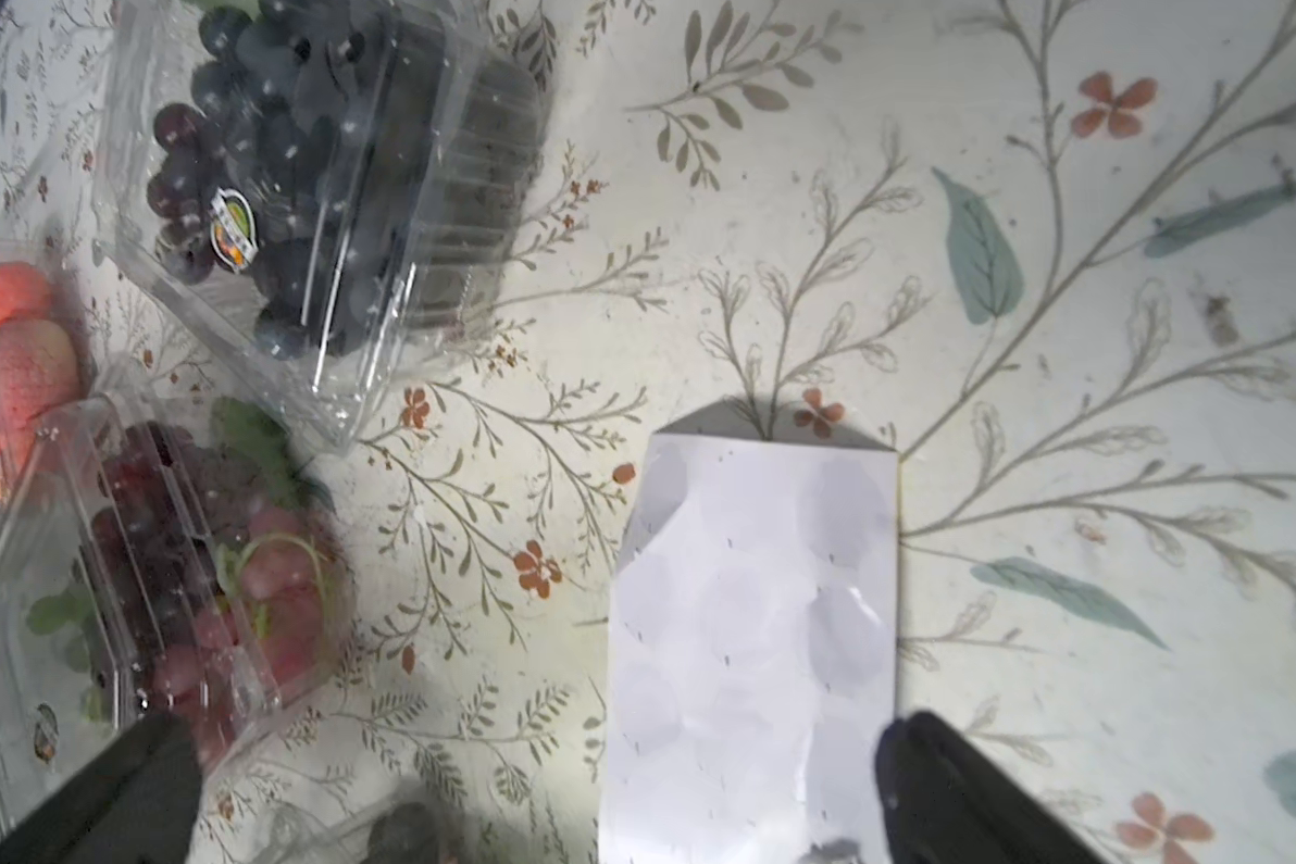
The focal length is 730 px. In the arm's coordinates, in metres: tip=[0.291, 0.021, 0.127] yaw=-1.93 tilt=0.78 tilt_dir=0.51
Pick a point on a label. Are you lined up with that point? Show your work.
Label: pixel (229, 210)
Going straight down, the gripper lands at: (814, 560)
Gap right in the picture ≈ -0.155 m
Gap up in the picture ≈ 0.087 m
Picture right, in the arm's axes = (cos(yaw), sin(yaw)) = (cos(-1.93), sin(-1.93)) = (-0.352, -0.936)
Picture up, in the arm's axes = (-sin(yaw), cos(yaw)) = (0.936, -0.352)
Move = gap right * picture right + gap up * picture up = -0.155 * (-0.352, -0.936) + 0.087 * (0.936, -0.352) = (0.136, 0.114) m
Goal = tip + move = (0.291, 0.021) + (0.136, 0.114) = (0.427, 0.135) m
Distance to move = sqrt(0.136^2 + 0.114^2) = 0.177 m
Lined up (within 0.02 m)? 0.177 >= 0.02, so no
